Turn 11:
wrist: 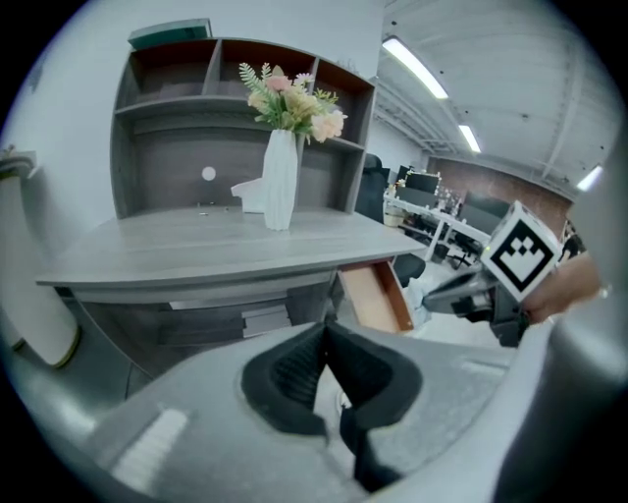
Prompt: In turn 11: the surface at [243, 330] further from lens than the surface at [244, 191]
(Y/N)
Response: Y

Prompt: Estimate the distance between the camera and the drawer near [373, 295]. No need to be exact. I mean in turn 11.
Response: 410 mm

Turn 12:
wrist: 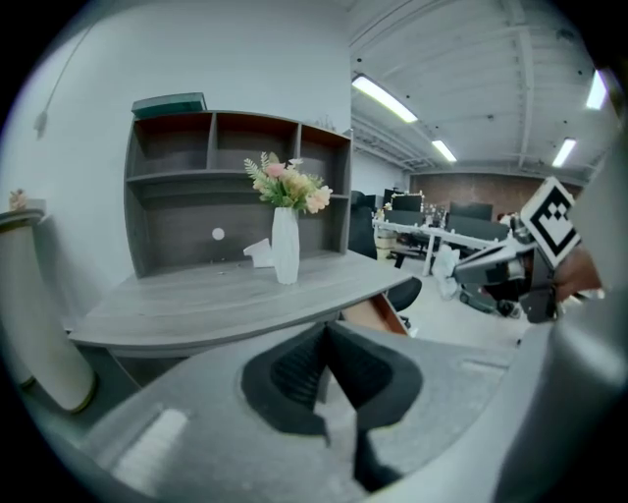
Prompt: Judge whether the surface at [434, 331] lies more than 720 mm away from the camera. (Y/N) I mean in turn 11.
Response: Y

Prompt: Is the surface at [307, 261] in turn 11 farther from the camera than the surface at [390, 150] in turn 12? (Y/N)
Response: N

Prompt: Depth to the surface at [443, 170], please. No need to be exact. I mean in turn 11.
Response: 3635 mm

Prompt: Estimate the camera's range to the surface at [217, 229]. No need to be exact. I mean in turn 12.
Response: 534 mm

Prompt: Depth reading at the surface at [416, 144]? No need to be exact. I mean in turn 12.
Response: 2931 mm

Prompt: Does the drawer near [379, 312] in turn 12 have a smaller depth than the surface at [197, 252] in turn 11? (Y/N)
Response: N

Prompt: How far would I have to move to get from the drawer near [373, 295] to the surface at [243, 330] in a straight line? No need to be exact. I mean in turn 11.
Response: 508 mm

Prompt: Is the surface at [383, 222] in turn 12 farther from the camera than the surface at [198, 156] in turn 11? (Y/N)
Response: Y

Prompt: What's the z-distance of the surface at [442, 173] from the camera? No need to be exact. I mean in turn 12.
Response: 3692 mm

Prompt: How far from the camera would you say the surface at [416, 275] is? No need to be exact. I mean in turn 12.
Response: 2157 mm

